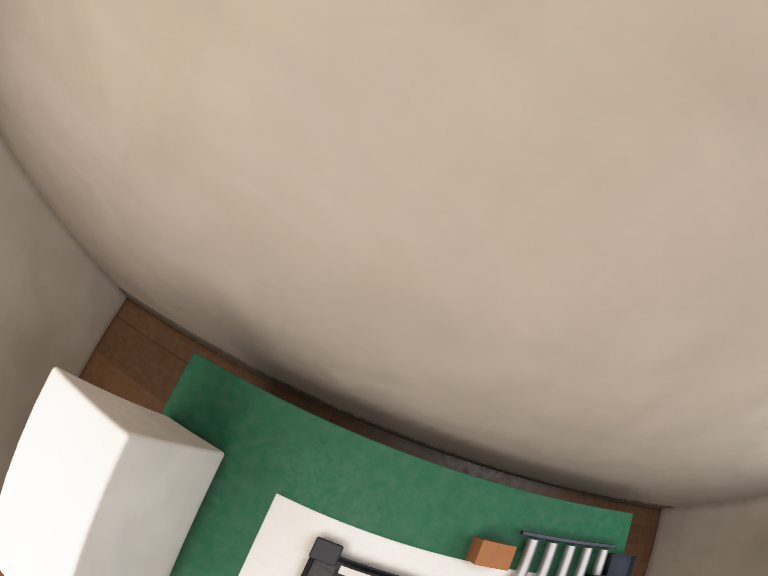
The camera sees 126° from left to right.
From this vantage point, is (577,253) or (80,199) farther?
(80,199)

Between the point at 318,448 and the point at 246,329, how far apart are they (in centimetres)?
47.1

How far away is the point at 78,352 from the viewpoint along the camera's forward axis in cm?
158.7

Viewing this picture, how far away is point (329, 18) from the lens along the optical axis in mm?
228

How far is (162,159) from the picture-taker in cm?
48.4

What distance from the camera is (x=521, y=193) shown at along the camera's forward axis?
0.310 metres

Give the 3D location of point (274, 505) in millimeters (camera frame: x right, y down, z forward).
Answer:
(-350, 695, 933)

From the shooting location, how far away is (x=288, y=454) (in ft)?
3.368

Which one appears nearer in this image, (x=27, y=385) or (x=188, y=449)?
(x=188, y=449)

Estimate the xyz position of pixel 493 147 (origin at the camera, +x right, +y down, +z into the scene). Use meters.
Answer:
(0.097, -0.124, 0.282)

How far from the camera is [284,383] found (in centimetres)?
173.6

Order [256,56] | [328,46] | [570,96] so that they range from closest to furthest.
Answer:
[570,96], [328,46], [256,56]

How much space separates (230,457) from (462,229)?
105.6 centimetres

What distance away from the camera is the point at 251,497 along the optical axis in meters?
0.936

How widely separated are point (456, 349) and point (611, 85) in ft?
1.713

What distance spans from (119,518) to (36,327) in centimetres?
156.0

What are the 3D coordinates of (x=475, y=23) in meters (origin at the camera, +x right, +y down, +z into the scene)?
(0.066, -0.191, 0.197)

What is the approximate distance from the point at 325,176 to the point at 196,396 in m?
1.031

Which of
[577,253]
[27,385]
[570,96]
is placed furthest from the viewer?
[27,385]

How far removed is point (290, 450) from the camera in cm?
103.4

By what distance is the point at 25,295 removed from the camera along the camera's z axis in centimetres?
110.4

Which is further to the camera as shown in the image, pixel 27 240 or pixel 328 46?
pixel 27 240

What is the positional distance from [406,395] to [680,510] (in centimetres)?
235.4
